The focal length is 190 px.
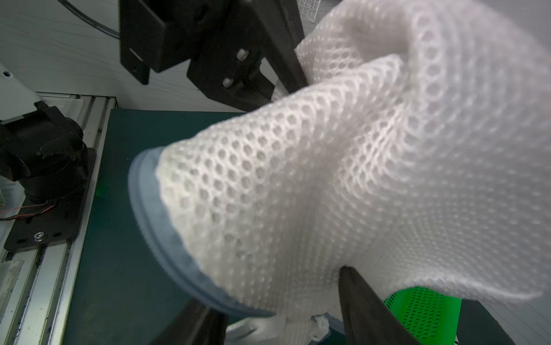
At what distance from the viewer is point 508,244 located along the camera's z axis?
0.083 m

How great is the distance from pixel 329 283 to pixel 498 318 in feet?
2.137

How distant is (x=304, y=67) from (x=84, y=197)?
456 mm

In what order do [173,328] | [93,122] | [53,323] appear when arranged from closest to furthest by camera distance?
1. [173,328]
2. [53,323]
3. [93,122]

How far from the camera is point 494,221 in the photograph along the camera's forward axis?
8.0cm

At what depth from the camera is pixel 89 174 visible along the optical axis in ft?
1.265

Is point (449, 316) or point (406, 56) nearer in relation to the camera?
point (406, 56)

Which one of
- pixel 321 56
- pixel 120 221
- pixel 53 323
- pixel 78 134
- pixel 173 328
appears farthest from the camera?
pixel 120 221

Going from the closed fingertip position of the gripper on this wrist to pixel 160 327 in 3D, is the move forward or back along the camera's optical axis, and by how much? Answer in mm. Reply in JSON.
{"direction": "forward", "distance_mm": 174}

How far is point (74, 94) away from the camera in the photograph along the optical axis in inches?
20.11

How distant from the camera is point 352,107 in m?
0.059

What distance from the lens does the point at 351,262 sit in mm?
90

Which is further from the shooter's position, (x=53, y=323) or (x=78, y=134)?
(x=78, y=134)

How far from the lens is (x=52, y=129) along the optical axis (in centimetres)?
26.5

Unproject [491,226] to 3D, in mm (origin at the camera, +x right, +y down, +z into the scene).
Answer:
(88, 23, 82)

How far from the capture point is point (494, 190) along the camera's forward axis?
70 millimetres

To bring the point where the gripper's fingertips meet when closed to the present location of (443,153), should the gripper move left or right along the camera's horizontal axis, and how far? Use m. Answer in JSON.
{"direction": "right", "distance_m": 0.050}

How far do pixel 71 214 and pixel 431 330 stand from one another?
0.608 metres

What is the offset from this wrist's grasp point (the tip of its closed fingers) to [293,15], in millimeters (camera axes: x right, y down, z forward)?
(5, -129, 12)

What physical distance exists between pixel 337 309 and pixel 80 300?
353 millimetres

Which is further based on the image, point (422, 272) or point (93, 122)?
point (93, 122)

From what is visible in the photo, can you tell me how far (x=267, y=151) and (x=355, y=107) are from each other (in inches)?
1.16

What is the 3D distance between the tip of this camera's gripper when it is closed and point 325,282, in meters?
0.021

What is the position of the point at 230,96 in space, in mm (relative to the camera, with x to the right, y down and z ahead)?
(-35, -45, 131)

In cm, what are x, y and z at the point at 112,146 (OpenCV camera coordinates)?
(-39.6, -4.6, 44.9)

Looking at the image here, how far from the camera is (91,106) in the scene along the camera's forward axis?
1.675 ft
